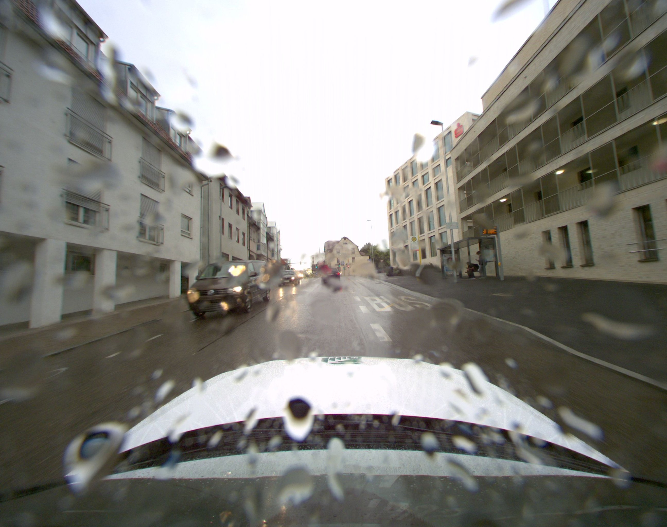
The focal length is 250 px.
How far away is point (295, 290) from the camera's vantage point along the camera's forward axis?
16078mm

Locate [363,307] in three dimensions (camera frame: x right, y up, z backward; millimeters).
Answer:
(914, -1596, -8914)

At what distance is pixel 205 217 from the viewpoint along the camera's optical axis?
1850 cm

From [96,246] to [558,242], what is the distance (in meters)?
21.2

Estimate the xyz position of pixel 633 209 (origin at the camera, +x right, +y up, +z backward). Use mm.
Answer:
(12053, 2131, -10193)

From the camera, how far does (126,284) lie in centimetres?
1240

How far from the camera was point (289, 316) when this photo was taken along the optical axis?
7.54 metres

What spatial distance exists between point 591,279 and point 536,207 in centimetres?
717

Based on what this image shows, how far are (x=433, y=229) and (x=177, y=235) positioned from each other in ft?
108

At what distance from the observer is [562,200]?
14893 mm

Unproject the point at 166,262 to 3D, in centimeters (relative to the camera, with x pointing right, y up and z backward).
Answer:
(-1067, -1, -1552)

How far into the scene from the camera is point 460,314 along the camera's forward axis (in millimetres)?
7575

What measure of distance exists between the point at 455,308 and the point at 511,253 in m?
11.8

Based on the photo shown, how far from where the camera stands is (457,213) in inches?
934

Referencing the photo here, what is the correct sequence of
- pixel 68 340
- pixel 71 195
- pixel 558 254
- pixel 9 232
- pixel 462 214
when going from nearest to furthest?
pixel 68 340
pixel 9 232
pixel 71 195
pixel 558 254
pixel 462 214

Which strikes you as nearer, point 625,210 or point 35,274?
point 35,274

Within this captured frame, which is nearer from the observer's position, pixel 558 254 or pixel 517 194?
pixel 558 254

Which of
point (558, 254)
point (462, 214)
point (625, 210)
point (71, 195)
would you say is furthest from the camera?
point (462, 214)

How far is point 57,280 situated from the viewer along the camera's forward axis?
785 cm

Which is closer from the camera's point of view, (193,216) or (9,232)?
(9,232)

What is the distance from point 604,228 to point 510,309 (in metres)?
8.56

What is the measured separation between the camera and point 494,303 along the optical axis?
809 cm

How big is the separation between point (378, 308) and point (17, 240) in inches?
477
